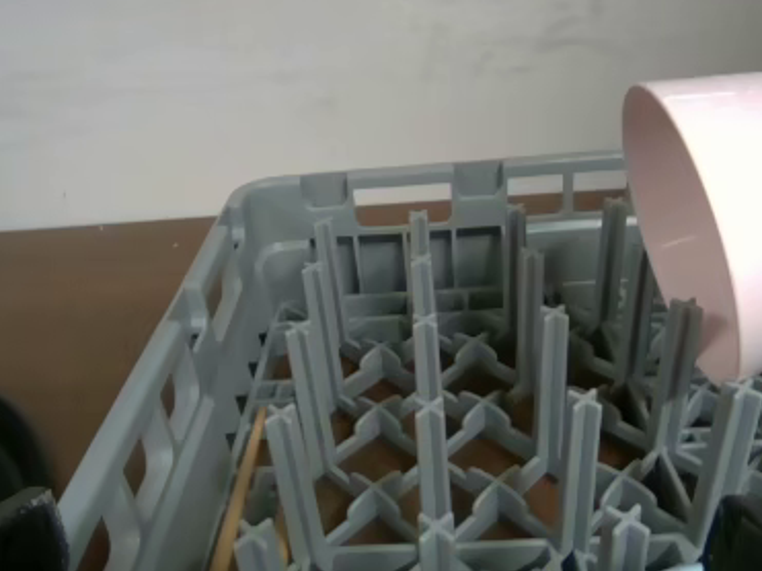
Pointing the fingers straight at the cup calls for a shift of 0.115 meters right and 0.007 meters up.
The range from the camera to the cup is 0.206 meters.
